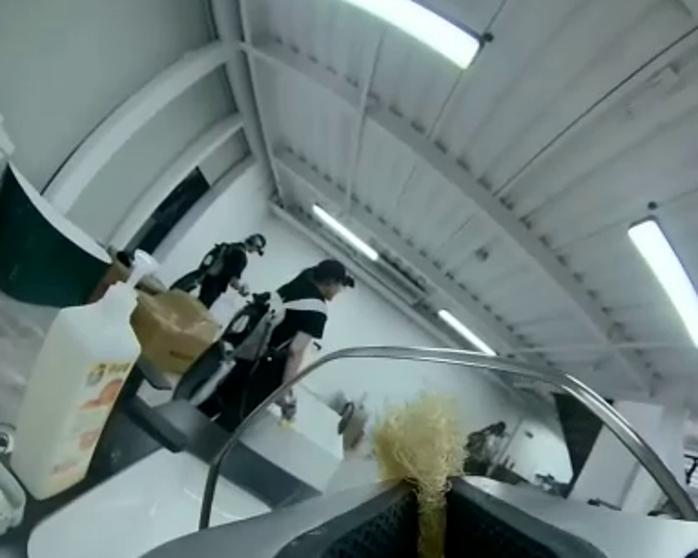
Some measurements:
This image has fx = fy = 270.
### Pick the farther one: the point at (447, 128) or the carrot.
Carrot not visible.

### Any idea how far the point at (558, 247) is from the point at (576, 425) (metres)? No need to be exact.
3.0 meters.

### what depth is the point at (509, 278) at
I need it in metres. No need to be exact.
2.9 meters.

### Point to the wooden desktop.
Not in frame.

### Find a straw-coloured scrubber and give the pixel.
(420, 436)

